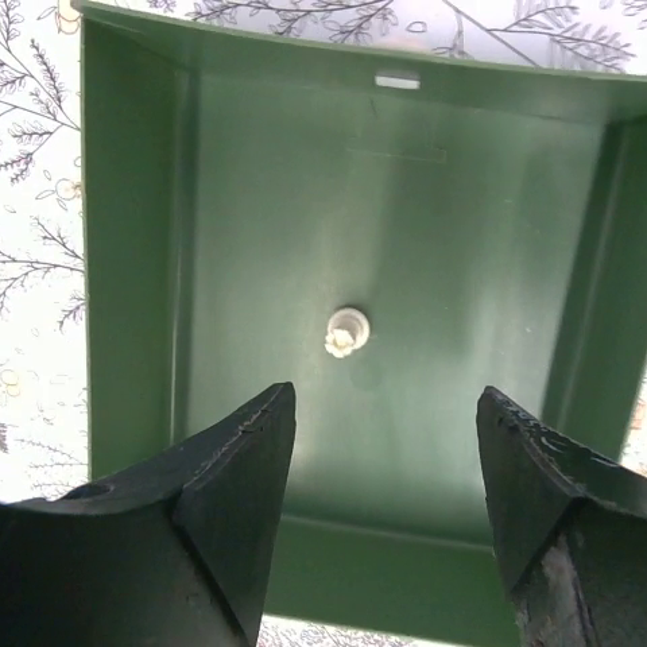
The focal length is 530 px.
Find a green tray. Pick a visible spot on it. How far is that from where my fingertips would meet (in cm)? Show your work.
Where the fingertips would meet: pixel (383, 396), depth ≈ 14.9 cm
Green tray: pixel (494, 209), depth ≈ 21.2 cm
Ahead = object depth - fingertip depth = 21.2 - 14.9 = 6.3 cm
Right of the fingertips ≈ 4.4 cm
Down from the fingertips ≈ -6.7 cm
Distance = sqrt(ahead^2 + right^2 + down^2) = sqrt(6.3^2 + 4.4^2 + (-6.7)^2) = 10.2 cm
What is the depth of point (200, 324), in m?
0.231
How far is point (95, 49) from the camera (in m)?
0.156
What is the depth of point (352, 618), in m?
0.194
